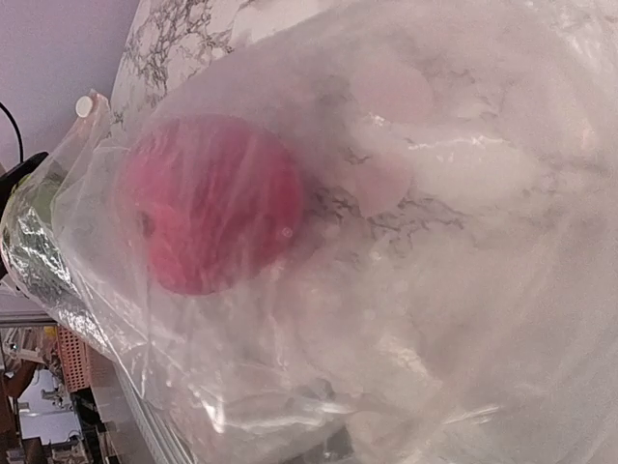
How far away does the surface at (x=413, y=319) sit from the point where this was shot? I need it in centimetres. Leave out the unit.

11.0

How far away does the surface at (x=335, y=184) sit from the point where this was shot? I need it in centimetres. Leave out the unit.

13.7

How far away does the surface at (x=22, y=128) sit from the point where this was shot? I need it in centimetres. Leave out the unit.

49.5

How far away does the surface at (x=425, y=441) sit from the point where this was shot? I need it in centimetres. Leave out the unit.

10.1

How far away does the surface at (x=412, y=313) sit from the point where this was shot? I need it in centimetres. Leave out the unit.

11.0

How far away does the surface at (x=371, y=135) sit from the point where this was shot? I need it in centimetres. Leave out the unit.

12.4

